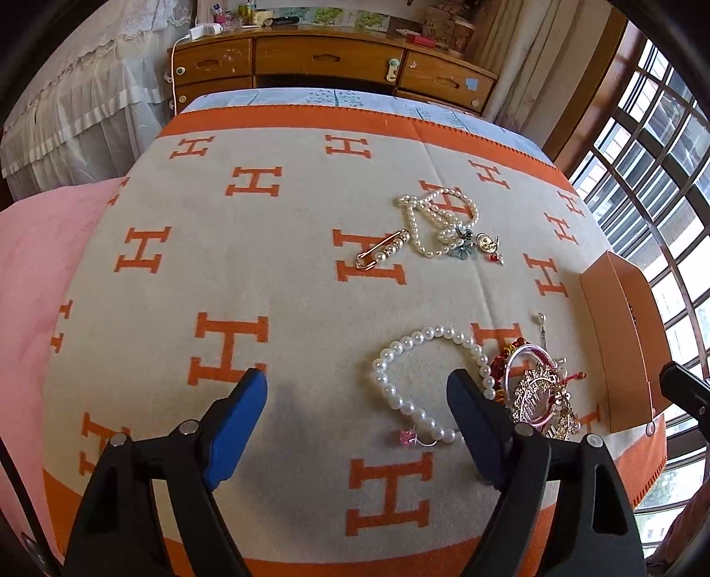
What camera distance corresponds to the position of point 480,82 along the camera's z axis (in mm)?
651

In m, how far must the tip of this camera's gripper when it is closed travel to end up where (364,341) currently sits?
0.03

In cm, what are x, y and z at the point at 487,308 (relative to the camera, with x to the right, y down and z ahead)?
(9.7, 0.5, 17.9)

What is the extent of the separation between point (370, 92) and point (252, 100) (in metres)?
0.66

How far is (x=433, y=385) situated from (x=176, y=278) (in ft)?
0.58

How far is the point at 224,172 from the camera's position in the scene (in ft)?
0.69

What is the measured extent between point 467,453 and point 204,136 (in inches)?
15.12

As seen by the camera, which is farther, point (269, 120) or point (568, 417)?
point (269, 120)

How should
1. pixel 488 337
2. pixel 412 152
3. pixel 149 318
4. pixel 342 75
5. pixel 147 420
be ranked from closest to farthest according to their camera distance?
1. pixel 147 420
2. pixel 149 318
3. pixel 488 337
4. pixel 412 152
5. pixel 342 75

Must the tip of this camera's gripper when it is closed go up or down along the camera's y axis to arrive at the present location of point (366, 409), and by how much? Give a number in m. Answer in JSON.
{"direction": "down", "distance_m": 0.023}

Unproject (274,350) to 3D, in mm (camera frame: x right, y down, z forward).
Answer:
(-44, 27, 144)

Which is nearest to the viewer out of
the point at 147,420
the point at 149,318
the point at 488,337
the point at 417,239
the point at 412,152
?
the point at 147,420

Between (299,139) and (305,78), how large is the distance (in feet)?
2.50

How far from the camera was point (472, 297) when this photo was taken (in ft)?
0.60

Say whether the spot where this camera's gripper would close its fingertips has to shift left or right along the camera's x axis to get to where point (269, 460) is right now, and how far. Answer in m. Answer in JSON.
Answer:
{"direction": "left", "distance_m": 0.042}

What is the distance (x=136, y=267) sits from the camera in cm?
15.3

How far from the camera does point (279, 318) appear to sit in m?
0.15

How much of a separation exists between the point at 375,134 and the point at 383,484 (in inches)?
13.06

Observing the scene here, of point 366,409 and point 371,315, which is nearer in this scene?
point 366,409

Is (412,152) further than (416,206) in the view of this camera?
Yes

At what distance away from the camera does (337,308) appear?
6.40 inches

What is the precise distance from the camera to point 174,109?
2.270 feet

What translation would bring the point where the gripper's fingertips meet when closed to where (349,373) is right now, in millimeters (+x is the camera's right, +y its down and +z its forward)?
(-2, 5, 14)

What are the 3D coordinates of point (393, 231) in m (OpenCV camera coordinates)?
(0.031, -0.053, 0.200)

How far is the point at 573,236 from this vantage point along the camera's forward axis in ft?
0.85

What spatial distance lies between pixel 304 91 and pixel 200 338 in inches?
16.13

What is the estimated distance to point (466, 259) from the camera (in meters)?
0.20
